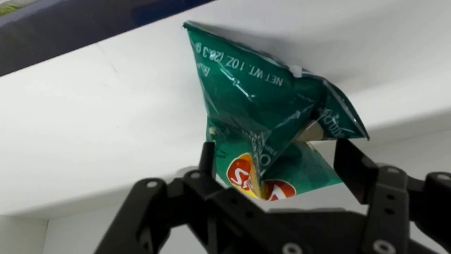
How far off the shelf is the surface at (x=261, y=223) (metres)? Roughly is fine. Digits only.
0.12
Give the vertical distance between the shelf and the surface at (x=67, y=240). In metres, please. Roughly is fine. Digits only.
0.04
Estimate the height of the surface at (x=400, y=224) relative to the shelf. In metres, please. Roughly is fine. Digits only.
0.12
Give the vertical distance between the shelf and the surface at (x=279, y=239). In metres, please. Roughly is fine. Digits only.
0.12
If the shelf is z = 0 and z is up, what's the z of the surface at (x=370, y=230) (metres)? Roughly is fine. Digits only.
0.12
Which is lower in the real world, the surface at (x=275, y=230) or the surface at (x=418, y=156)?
surface at (x=418, y=156)
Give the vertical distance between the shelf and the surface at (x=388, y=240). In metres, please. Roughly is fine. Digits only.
0.13
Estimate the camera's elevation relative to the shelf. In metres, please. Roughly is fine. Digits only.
0.13
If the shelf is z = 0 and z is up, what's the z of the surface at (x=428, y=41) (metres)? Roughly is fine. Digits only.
0.00
